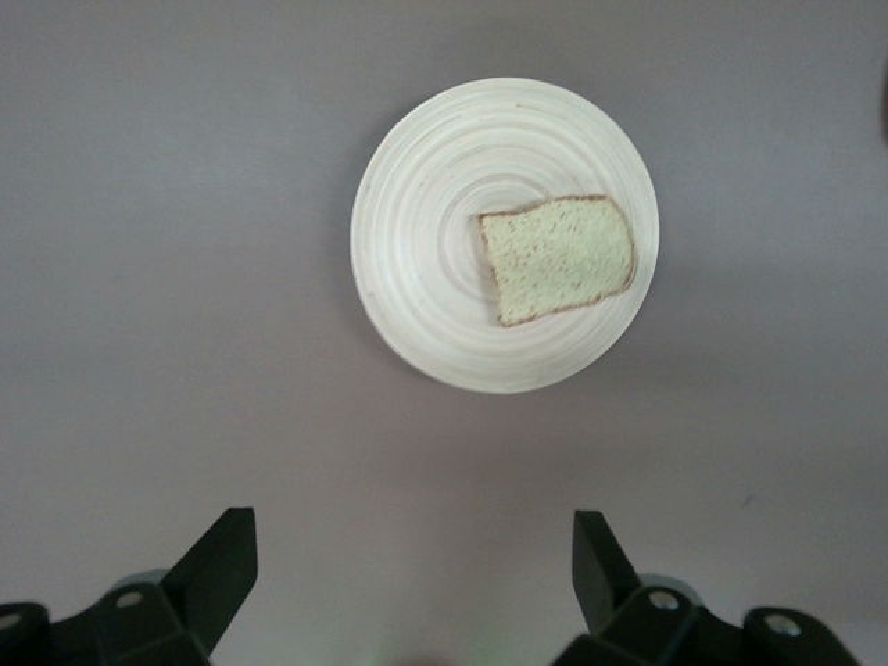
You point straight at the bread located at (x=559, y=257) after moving 12.0 centimeters to the right and 11.0 centimeters up.
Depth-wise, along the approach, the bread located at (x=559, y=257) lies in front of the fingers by 38.2 centimeters.
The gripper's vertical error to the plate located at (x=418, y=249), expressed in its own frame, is 11.9 centimeters up.
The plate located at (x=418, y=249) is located 41.2 centimeters from the end effector's fingertips.
